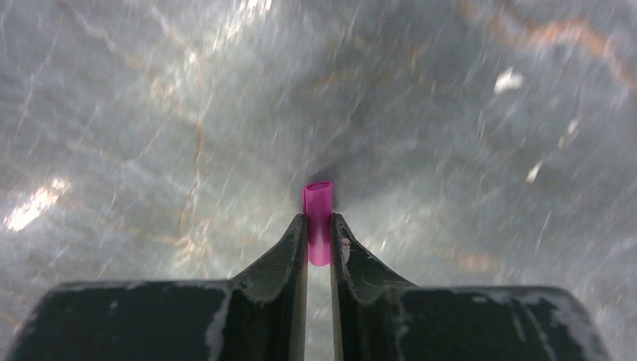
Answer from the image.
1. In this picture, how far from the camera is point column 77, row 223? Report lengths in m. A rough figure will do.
It's 0.16 m away.
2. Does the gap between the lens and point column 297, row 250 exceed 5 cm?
Yes
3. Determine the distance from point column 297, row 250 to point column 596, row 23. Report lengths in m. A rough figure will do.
Approximately 0.13 m.
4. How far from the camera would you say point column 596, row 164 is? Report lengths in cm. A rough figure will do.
About 15 cm.
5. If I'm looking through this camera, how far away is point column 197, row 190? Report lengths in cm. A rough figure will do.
15 cm or so.
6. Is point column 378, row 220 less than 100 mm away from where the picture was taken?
No
